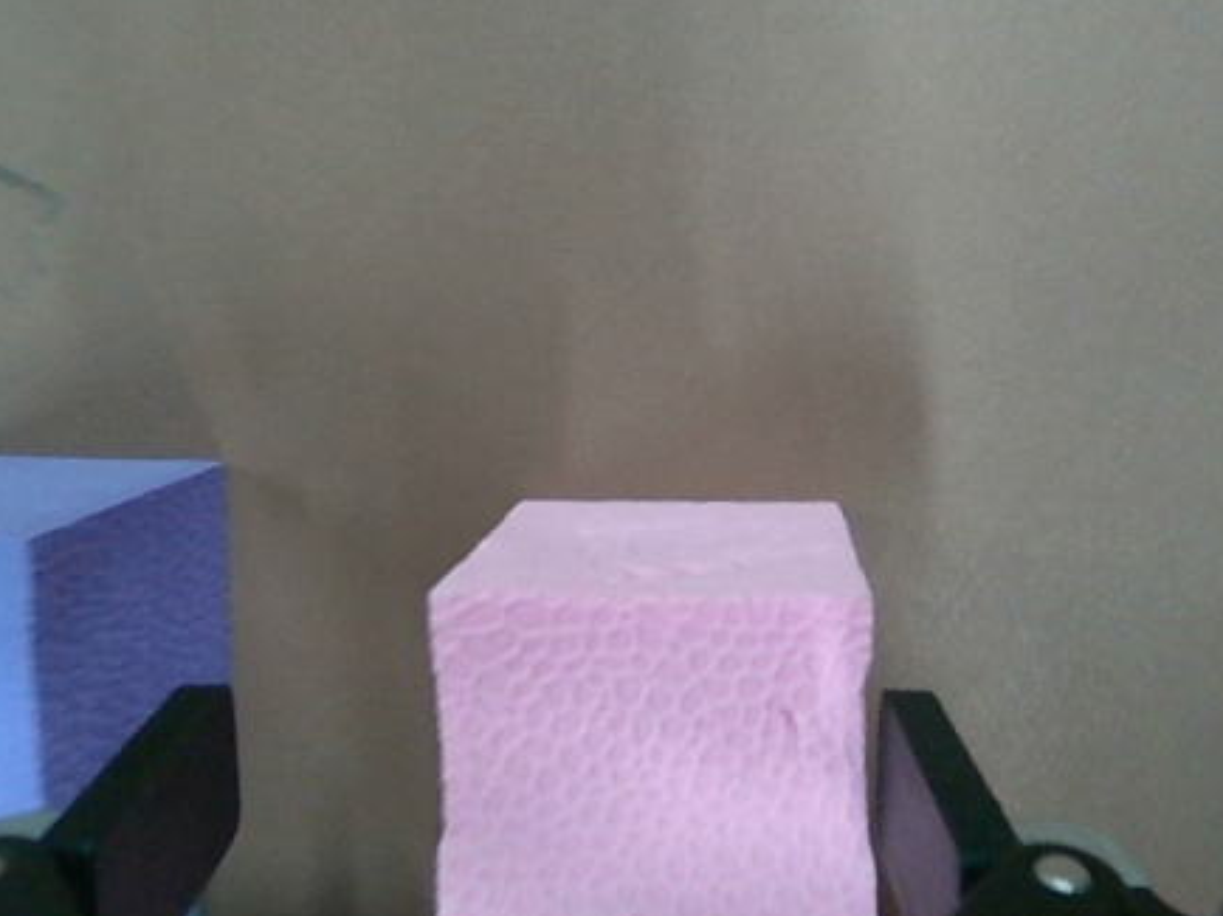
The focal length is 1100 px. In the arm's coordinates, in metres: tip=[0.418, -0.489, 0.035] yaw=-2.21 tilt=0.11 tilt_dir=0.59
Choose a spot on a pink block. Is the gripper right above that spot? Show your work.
Pink block: pixel (652, 753)
Going straight down, the gripper lands at: (557, 751)
Gap right in the image ~ 0.016 m
Gap up in the image ~ 0.009 m
Image right, in the arm's axes = (cos(yaw), sin(yaw)) = (cos(-2.21), sin(-2.21)) = (-0.597, -0.803)
Image up, in the arm's axes = (-sin(yaw), cos(yaw)) = (0.803, -0.597)
Move = gap right * image right + gap up * image up = 0.016 * (-0.597, -0.803) + 0.009 * (0.803, -0.597) = (-0.002, -0.018) m
New position = tip + move = (0.418, -0.489) + (-0.002, -0.018) = (0.416, -0.507) m
Distance to move = sqrt((-0.002)**2 + (-0.018)**2) = 0.018 m
Lined up (within 0.02 m)? 0.018 < 0.02, so yes
